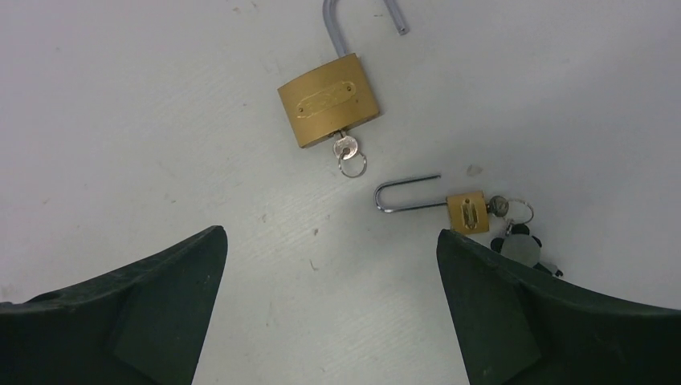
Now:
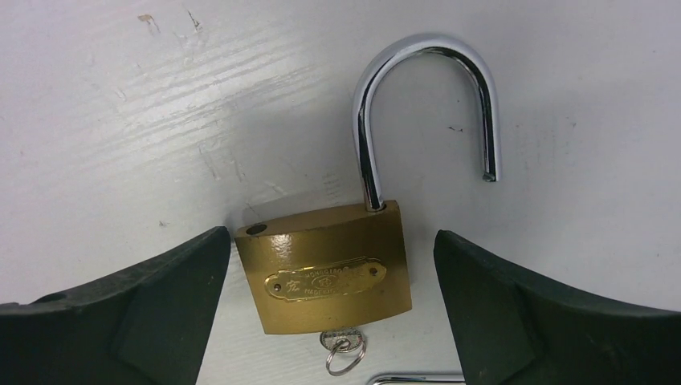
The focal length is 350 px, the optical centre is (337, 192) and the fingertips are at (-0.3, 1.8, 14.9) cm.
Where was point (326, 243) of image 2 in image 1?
[320, 76]
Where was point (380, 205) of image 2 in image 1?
[345, 54]
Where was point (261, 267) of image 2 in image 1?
[292, 101]
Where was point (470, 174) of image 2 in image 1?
[393, 33]
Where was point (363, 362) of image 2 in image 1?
[367, 171]
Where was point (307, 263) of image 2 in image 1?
[313, 91]
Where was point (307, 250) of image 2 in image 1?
[312, 83]
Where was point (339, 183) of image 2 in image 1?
[327, 57]
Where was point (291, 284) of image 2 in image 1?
[307, 106]
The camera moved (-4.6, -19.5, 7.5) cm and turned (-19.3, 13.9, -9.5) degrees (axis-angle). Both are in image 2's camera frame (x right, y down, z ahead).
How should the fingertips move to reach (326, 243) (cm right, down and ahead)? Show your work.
Match in image 1: (320, 76)
Lens distortion: small
Without the rotation = (320, 76) rotated by (19.3, -13.9, 9.5) degrees = (255, -96)
Shift in y = -96 - 243 = -339 px
Pixels from centre = -96 - 192 = -288 px
Depth = (focal length · move down - pixels from centre · move ahead) / shift = (350 · (-19.5) - (-288) · 7.5) / (-339) = (-6825 - (-2160)) / (-339) = -4665 / (-339) = 13.8 cm
Right of the camera = (x - centre x) · depth / focal length = (326 - 337) · 13.8 / 350 = -0.4 cm
Down from the camera = (y - centre y) · depth / focal length = (243 - 192) · 13.8 / 350 = 2.0 cm
Offset = (right, down, depth) - fingertips = (-0.4, 2.0, 13.8) - (-0.3, 1.8, 14.9) = (-0.1, 0.2, -1.1) cm
Would closing now pinch that exact spot? yes
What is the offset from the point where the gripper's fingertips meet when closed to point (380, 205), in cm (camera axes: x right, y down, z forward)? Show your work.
Match in image 1: (345, 54)
Lens distortion: small
Without the rotation = (345, 54) rotated by (19.3, -13.9, 9.5) degrees = (291, -118)
Shift in y = -118 - 205 = -323 px
Pixels from centre = -118 - 192 = -310 px
Depth = (focal length · move down - pixels from centre · move ahead) / shift = (350 · (-19.5) - (-310) · 7.5) / (-323) = (-6825 - (-2325)) / (-323) = -4500 / (-323) = 13.9 cm
Right of the camera = (x - centre x) · depth / focal length = (380 - 337) · 13.9 / 350 = 1.7 cm
Down from the camera = (y - centre y) · depth / focal length = (205 - 192) · 13.9 / 350 = 0.5 cm
Offset = (right, down, depth) - fingertips = (1.7, 0.5, 13.9) - (-0.3, 1.8, 14.9) = (2.0, -1.3, -1.0) cm
Would closing now pinch that exact spot? maybe
